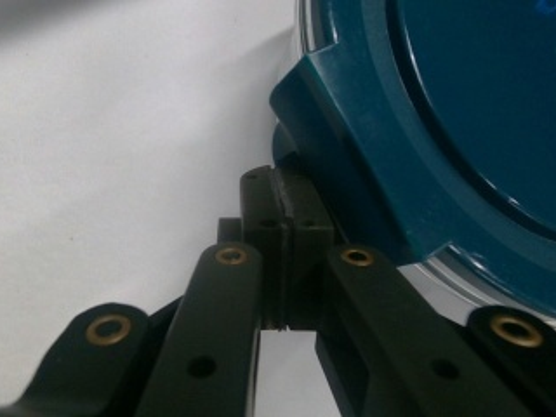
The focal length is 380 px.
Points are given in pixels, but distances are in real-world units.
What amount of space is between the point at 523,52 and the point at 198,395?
0.394 feet

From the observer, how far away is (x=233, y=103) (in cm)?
14.7

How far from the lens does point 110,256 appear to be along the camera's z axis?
116 mm

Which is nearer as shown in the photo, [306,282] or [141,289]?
[306,282]

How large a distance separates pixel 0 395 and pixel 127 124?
9.0 cm

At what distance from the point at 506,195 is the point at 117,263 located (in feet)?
0.37

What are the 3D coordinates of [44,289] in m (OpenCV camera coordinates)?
(-0.069, 0.024, 0.106)

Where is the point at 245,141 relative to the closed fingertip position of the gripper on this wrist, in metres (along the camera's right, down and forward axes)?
(-0.008, -0.021, 0.037)

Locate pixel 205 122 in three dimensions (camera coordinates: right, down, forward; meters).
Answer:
(-0.027, -0.032, 0.140)

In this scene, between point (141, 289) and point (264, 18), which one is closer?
point (141, 289)

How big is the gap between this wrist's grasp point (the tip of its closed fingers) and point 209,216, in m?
0.03

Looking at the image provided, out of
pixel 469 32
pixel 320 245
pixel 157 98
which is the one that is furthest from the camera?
pixel 157 98

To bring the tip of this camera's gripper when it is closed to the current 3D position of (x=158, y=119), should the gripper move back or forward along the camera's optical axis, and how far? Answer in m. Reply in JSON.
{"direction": "forward", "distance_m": 0.026}

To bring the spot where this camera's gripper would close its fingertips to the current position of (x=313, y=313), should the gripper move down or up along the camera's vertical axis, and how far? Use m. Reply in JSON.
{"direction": "down", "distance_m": 0.029}

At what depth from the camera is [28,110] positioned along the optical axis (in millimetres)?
116

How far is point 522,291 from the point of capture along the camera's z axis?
9.6 centimetres

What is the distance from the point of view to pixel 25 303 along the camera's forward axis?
0.339 feet

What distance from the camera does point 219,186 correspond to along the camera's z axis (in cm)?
13.6

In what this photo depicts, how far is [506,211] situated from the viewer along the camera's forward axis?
0.10 meters

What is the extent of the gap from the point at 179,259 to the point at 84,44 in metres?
0.08

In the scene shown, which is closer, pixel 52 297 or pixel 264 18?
pixel 52 297

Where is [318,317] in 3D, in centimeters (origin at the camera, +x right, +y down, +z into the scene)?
(0.9, 2.5, 8.6)

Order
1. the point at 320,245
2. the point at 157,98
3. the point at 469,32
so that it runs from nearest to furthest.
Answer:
the point at 320,245, the point at 469,32, the point at 157,98

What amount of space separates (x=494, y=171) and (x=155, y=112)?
108 millimetres

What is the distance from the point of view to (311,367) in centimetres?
13.4

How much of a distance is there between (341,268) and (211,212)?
68mm

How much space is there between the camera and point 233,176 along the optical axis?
14.0 cm
